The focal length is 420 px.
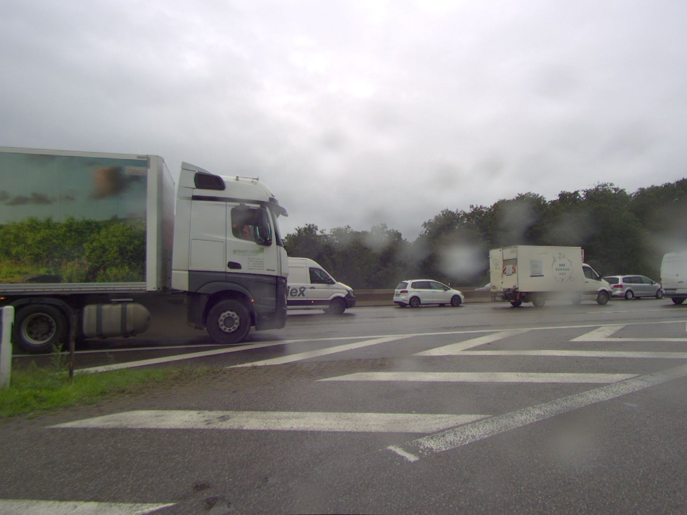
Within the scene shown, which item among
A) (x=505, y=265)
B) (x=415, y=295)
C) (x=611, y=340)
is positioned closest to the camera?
(x=611, y=340)

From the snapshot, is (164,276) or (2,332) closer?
(2,332)

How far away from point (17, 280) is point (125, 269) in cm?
195

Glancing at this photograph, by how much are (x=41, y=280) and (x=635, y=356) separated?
11.0 m

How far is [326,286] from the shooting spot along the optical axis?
63.0 ft

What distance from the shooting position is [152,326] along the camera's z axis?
8.97 m

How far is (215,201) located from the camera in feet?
31.1

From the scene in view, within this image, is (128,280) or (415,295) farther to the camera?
(415,295)

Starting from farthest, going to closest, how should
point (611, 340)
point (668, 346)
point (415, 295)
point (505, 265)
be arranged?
point (415, 295), point (505, 265), point (611, 340), point (668, 346)

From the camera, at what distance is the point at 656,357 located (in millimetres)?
6961

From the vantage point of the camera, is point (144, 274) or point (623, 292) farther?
point (623, 292)

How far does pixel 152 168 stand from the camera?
9.28m

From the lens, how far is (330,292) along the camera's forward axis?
19554mm

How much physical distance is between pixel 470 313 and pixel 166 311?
10.8m

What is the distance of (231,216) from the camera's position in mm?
9532

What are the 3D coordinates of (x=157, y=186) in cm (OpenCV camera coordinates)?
(-402, -146, 908)

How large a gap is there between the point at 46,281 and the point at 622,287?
109 feet

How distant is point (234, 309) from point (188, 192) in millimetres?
2686

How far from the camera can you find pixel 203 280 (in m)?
9.26

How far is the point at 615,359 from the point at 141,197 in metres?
9.37

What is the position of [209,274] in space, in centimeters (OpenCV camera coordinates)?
(-298, 36, 931)

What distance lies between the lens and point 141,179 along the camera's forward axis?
895 cm

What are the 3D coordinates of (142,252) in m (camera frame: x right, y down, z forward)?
(-4.28, -0.11, 8.93)
